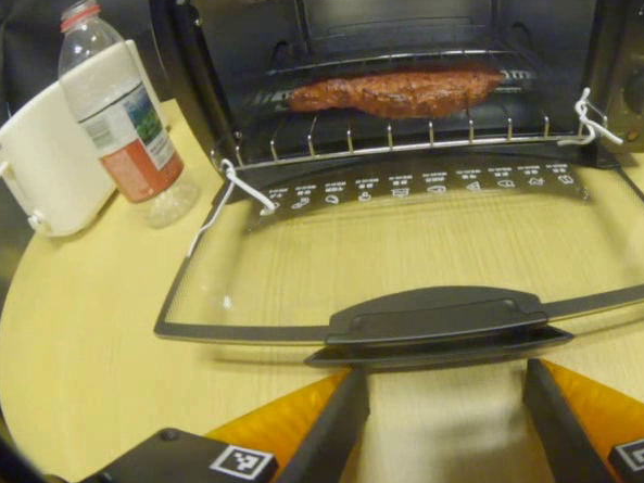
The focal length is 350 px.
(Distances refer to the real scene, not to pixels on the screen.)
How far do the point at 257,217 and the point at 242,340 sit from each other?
13.0 centimetres

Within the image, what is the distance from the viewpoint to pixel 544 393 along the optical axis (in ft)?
0.322

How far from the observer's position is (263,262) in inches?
9.29

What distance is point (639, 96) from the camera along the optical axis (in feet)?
0.441

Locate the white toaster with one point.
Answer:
(48,161)

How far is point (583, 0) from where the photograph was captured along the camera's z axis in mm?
120

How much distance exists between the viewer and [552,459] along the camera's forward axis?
3.03 inches

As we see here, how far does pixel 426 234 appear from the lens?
0.214 m

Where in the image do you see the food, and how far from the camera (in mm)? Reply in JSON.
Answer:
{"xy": [395, 90], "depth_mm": 189}

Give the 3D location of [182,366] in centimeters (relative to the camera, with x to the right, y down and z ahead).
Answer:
(-9.7, 9.0, 20.2)

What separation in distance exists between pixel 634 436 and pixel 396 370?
0.118 meters

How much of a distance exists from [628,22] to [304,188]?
264 millimetres

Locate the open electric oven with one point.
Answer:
(434, 56)

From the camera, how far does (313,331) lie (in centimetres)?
14.8

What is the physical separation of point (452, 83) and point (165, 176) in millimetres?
244

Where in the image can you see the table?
[98,345]

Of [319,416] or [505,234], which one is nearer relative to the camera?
[319,416]

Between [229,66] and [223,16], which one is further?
[229,66]

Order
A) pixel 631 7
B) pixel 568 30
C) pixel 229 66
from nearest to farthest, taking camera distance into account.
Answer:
pixel 631 7 < pixel 568 30 < pixel 229 66

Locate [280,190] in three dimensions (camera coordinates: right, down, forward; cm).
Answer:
(-3.3, -4.3, 26.6)

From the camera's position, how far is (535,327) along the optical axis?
114 mm
